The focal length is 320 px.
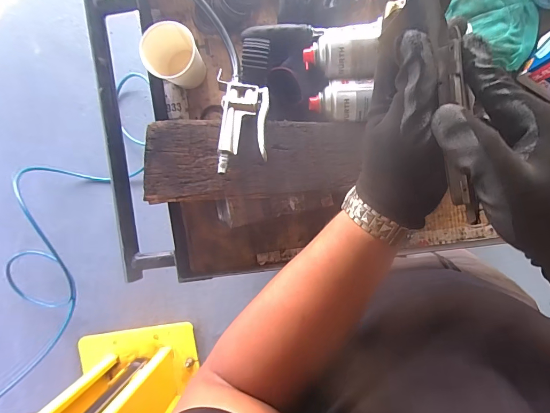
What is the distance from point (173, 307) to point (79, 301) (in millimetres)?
359

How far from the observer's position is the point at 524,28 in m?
0.444

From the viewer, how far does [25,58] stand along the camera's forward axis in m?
1.355

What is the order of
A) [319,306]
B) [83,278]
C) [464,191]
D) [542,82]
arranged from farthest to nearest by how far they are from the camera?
1. [83,278]
2. [542,82]
3. [319,306]
4. [464,191]

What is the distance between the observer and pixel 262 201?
48.2 centimetres

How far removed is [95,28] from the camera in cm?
50.7

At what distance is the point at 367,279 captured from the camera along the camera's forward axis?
0.874 ft

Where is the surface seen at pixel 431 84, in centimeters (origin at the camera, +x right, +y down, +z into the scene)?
(10.1, -7.9, 19.9)

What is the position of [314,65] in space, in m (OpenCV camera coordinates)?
(0.056, -0.197, 0.450)

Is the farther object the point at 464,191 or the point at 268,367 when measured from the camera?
the point at 268,367

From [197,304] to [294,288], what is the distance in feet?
4.048

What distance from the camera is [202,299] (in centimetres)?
141.7

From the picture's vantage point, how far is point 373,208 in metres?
0.248

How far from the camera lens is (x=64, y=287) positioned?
1.411m

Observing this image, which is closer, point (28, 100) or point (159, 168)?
point (159, 168)

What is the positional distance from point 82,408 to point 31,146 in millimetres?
1014

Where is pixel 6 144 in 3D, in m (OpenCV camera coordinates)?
(-1.052, -0.246, 1.401)

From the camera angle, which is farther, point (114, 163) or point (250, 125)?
point (114, 163)

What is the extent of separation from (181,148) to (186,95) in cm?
11.7

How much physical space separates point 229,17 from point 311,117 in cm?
18.6

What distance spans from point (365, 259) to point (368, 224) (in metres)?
0.028

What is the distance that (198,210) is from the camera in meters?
0.520

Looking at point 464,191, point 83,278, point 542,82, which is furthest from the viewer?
point 83,278
